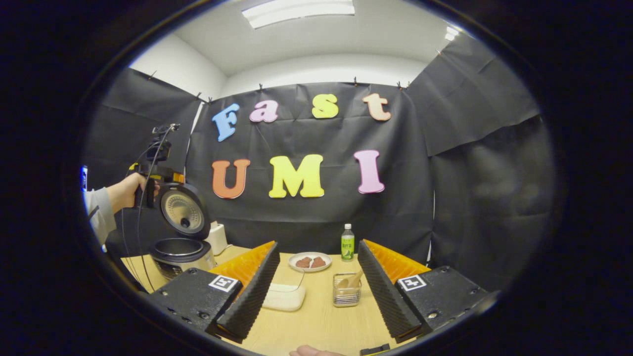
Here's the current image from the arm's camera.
Distance of point (x=337, y=114) from the lens? Give it in centimeters. Return JSON.
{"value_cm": 102.7}
Along the viewing direction, how far away is point (x=234, y=109)? Give it in centimeters. Return JSON.
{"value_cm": 105.9}
From where this photo was taken, how far away is point (x=355, y=241)? Give it in centimeters. Return JSON.
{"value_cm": 90.4}
